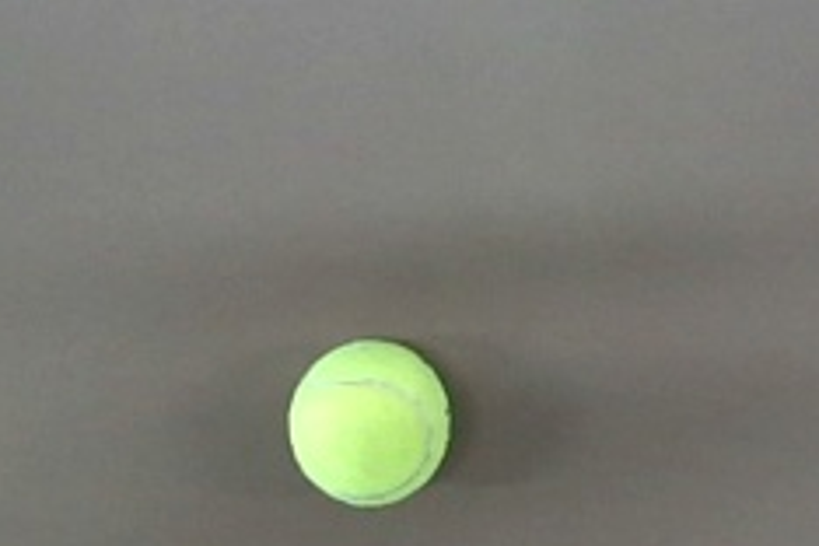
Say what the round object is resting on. A plain grey surface.
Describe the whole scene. A single yellow-green tennis ball sits on a plain grey surface, in the lower part of the view. Soft, faint shadows fall on the surface around it, and nothing else is visible.
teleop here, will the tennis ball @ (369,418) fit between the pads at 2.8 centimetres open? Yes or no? no
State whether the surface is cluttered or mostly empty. The surface is mostly empty.
